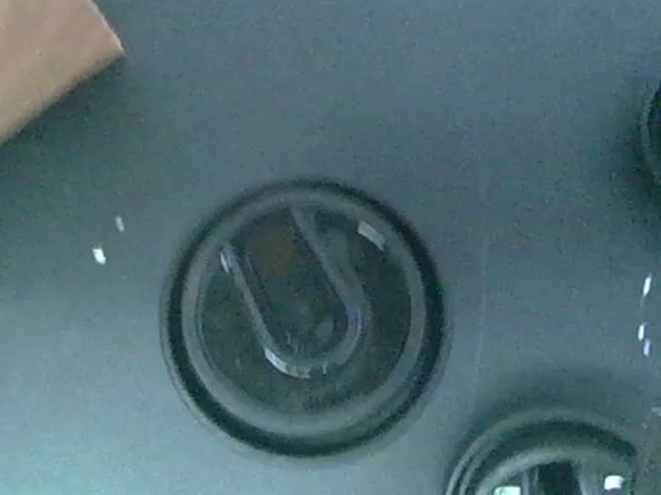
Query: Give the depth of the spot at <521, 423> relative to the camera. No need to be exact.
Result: 30 centimetres
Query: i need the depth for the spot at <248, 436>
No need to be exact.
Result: 33 centimetres
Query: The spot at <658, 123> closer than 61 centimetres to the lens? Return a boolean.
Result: true
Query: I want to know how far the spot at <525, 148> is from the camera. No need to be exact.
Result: 36 centimetres
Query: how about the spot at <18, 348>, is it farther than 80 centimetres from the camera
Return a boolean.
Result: false
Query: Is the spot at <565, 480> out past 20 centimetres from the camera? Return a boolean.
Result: true
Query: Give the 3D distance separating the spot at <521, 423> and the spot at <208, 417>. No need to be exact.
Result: 13 centimetres
